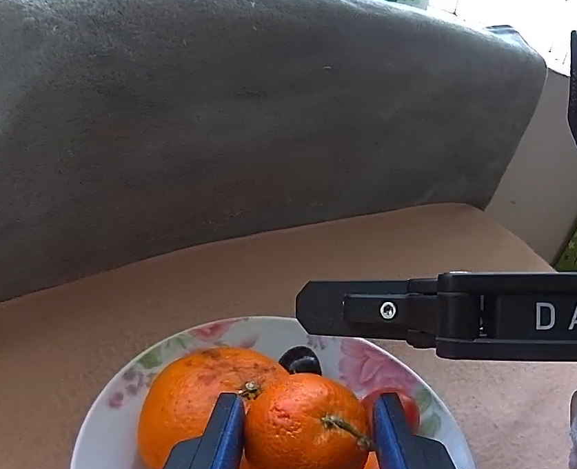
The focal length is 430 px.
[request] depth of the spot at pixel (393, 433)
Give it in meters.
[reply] 0.092m.
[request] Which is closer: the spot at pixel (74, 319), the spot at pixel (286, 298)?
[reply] The spot at pixel (74, 319).
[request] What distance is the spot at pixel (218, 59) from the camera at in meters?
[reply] 0.213m.
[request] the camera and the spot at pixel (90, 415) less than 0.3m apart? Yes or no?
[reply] Yes.
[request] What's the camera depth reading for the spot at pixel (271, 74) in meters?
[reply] 0.236m.
